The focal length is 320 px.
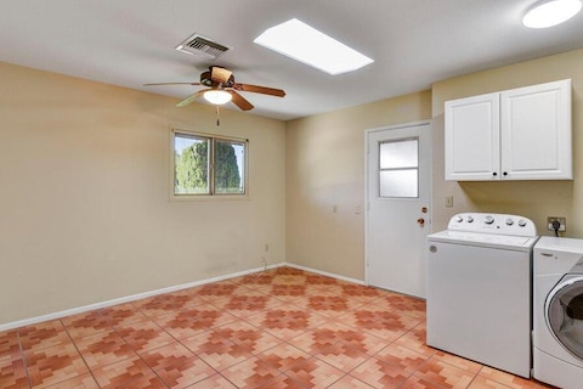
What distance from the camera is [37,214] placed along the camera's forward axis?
324cm

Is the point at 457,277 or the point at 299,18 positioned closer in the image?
the point at 299,18

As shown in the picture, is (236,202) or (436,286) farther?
(236,202)

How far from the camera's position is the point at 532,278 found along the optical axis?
230 cm

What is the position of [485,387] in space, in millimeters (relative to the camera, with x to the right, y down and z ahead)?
(1334, 1314, 2233)

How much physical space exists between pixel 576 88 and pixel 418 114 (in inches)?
59.5

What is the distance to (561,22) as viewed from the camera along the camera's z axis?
6.83 ft

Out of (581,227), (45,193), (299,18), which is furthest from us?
(45,193)

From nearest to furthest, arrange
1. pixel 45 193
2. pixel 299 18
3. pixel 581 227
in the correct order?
pixel 299 18 < pixel 581 227 < pixel 45 193

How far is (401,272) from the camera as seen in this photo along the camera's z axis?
4.09 m

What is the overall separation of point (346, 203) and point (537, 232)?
92.8 inches

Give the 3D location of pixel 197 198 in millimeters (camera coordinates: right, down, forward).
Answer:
(-1307, 44, 4443)

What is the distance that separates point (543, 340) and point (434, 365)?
2.52ft

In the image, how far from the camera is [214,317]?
341cm

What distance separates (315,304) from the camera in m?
3.77

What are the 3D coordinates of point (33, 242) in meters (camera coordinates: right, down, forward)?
(-2.57, 0.47, 3.23)

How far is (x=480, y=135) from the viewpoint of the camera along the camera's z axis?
2828 mm

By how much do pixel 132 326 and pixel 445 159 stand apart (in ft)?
11.6

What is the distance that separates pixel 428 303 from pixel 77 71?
4.05 m

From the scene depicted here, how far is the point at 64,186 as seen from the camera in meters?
3.39

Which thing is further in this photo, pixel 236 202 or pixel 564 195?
pixel 236 202

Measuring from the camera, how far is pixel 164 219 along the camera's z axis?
4.15 meters

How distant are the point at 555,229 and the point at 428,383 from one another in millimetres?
1674
